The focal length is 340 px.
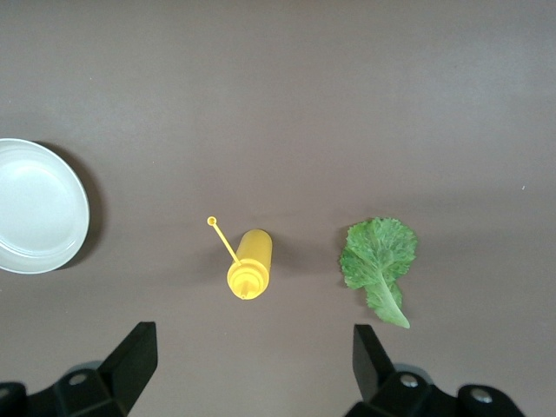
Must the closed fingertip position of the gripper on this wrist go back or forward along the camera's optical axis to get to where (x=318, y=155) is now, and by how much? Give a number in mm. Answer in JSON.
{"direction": "forward", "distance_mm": 327}

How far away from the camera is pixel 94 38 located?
46.2 cm

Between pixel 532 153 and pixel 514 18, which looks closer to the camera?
pixel 514 18

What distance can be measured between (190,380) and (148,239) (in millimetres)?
250

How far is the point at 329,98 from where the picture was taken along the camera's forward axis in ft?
1.56

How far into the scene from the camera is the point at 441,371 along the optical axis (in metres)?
0.56

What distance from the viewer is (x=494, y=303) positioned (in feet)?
1.75

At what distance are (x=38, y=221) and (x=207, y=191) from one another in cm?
26.2

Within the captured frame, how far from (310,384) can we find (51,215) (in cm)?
49.1

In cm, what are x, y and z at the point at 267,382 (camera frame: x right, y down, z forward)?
(-2.2, 29.0, 56.1)

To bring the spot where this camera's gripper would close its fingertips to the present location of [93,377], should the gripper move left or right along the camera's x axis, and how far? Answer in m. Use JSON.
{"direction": "left", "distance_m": 0.050}

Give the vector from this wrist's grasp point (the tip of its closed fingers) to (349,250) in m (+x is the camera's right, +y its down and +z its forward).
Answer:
(0.115, 0.002, 0.343)

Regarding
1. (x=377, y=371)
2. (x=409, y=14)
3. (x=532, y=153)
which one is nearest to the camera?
(x=377, y=371)

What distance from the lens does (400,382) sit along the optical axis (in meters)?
0.10

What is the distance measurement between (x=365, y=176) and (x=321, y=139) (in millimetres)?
86

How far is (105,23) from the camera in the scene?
459 mm

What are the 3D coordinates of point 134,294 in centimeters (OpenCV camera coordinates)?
(-23.2, 13.5, 53.2)

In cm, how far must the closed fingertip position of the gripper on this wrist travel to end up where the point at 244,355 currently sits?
43.0

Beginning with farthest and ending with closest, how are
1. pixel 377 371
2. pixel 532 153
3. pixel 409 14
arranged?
pixel 532 153, pixel 409 14, pixel 377 371

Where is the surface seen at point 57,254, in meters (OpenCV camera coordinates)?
(-0.339, 0.069, 0.509)

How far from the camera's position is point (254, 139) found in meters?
0.49

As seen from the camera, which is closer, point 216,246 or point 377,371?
point 377,371

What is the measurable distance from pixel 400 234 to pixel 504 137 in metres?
0.21

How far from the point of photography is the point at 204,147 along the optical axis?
0.49 meters

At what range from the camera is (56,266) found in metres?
0.50

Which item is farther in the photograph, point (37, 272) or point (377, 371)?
point (37, 272)

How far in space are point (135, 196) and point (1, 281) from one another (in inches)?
10.36
